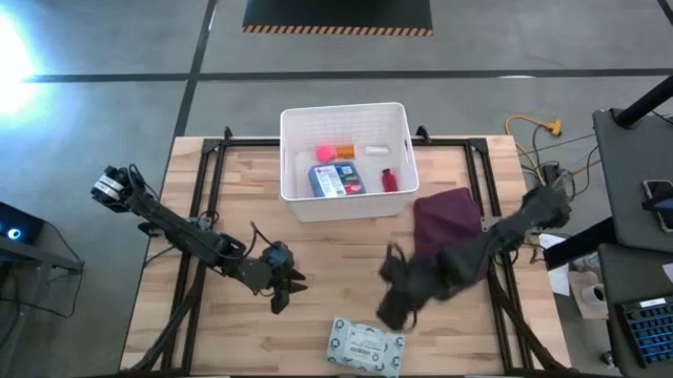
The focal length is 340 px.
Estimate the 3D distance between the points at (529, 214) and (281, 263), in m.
0.52
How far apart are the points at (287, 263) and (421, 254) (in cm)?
30.8
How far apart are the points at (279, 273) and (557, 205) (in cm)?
60.7
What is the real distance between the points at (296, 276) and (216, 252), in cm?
23.1
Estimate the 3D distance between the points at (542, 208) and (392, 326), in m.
0.36
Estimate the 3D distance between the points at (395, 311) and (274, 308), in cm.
27.0
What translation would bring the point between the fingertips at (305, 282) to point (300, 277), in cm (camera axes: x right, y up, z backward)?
-1.4, 1.4, 0.0
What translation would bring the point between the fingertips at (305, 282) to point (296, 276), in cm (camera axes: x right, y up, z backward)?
-2.4, 1.7, 0.4
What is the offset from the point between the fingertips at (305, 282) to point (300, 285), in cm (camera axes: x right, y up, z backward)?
-1.0, 0.3, 3.1
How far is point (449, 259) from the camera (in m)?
0.59
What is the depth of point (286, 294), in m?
0.76
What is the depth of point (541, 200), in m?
0.61
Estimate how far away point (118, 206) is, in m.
0.67
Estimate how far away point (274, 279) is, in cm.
79.4
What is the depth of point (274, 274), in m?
0.78
